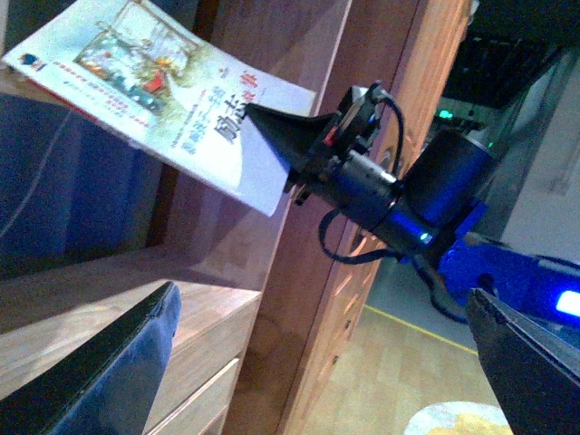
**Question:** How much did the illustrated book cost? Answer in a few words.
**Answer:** Can't tell from the photo.

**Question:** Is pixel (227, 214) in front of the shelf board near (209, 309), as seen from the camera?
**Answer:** no

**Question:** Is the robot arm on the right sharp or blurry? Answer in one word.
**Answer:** Blurry

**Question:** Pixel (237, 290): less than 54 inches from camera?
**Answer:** yes

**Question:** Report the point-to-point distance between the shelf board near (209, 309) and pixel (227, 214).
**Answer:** 9.2 inches

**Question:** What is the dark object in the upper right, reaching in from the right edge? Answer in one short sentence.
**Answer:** It is a robot arm with a gripper.

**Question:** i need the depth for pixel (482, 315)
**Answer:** 3.7 inches

